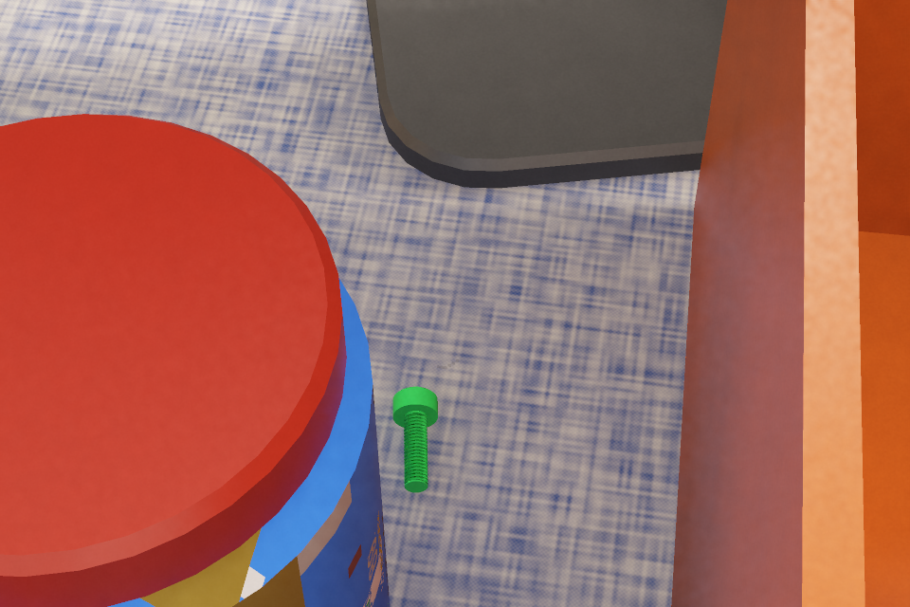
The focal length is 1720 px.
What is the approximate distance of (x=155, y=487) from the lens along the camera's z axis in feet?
0.741

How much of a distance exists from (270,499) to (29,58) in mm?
233

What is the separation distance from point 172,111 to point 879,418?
18.4 centimetres

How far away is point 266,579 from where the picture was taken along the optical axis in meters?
0.240

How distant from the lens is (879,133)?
0.368 meters

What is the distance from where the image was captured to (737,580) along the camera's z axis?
21.2cm

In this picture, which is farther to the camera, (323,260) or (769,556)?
(323,260)

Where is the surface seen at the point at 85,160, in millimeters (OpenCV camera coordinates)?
(-56, -22, 261)

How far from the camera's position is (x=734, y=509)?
22.5 centimetres

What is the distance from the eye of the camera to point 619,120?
40.6cm

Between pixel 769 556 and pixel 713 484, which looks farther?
pixel 713 484

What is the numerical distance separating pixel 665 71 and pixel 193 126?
11.5 centimetres

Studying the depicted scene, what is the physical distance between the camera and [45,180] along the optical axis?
0.259 metres

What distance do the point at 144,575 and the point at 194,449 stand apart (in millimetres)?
18

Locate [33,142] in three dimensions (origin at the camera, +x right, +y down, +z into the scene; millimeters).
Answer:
(-65, -25, 263)

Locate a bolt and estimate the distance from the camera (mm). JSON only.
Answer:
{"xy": [415, 423], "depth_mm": 358}

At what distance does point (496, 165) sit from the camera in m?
0.399

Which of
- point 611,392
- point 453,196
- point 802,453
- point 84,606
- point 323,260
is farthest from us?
point 453,196
